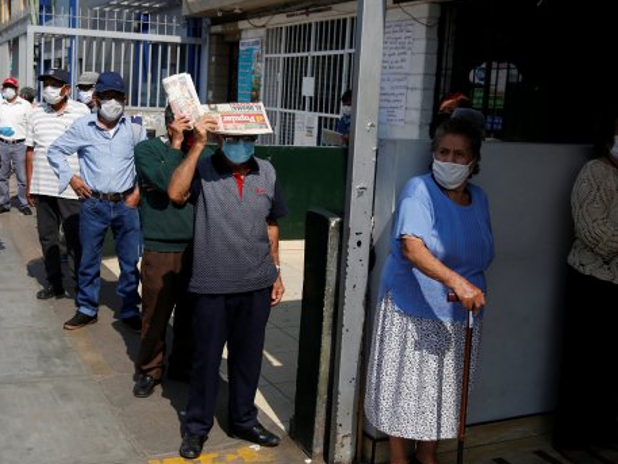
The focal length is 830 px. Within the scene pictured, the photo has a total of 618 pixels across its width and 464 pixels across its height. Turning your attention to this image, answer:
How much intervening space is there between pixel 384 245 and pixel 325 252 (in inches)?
11.4

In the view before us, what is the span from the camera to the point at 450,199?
3.70 m

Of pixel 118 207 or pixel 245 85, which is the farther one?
pixel 245 85

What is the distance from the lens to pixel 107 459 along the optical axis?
410cm

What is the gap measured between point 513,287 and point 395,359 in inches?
37.4

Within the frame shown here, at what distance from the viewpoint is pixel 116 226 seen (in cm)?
610

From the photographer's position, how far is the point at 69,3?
23.0 metres

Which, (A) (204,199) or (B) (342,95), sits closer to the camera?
(A) (204,199)

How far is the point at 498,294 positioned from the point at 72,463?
2311 millimetres

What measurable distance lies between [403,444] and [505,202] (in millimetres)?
1314

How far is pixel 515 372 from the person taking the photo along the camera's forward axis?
4488 millimetres

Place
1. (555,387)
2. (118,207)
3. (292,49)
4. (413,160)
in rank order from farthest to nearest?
(292,49) → (118,207) → (555,387) → (413,160)

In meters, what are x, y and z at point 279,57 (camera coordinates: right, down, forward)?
(-0.46, -2.72, 12.99)

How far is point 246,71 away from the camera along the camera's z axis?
13.8m

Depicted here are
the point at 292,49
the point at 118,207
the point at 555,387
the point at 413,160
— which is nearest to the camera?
the point at 413,160

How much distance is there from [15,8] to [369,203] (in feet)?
128

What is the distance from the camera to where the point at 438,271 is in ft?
11.4

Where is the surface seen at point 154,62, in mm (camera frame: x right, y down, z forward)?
(-2423, -2657, 13046)

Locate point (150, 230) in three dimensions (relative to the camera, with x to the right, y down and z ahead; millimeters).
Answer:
(-922, -8, 4821)

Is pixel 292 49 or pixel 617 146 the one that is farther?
pixel 292 49

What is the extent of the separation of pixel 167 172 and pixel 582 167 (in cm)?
221

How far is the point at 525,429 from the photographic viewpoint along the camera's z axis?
460 cm

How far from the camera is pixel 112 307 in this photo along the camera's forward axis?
688 cm
